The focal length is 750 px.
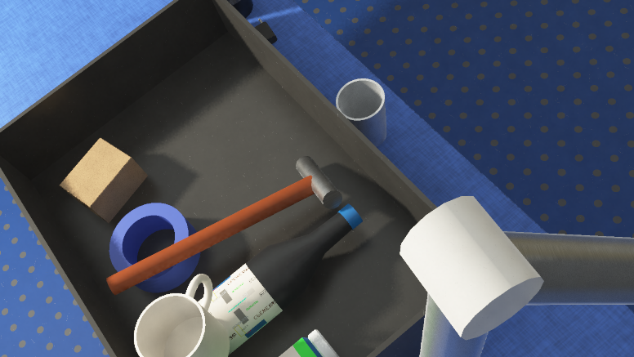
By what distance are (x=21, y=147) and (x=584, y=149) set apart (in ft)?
4.300

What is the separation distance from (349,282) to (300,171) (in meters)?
0.167

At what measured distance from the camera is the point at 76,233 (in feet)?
3.582

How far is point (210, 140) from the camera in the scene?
3.659 ft

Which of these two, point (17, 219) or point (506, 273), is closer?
point (506, 273)

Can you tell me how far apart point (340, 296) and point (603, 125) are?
1.149 m

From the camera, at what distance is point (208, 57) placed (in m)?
1.188

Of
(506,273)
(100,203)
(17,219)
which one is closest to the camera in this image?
(506,273)

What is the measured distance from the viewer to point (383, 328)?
36.56 inches

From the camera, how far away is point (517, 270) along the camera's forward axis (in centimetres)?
41.6

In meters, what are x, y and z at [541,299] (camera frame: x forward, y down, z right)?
(0.454, 0.073, 0.136)

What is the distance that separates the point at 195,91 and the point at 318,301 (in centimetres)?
40.3

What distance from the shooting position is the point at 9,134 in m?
1.069

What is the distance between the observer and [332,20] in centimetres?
217.9

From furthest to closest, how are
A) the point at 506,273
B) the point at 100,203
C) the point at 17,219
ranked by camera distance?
the point at 17,219
the point at 100,203
the point at 506,273

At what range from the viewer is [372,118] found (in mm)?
972

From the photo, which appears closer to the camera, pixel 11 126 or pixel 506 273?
pixel 506 273

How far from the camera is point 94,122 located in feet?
3.794

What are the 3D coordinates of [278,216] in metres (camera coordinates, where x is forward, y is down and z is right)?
(1.032, 0.052, -0.054)

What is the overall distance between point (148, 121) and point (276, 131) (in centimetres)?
21.2

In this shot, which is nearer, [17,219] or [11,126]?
[11,126]

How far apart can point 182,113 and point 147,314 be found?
1.301 feet

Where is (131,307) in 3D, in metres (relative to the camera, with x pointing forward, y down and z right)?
(1.017, 0.176, -0.253)
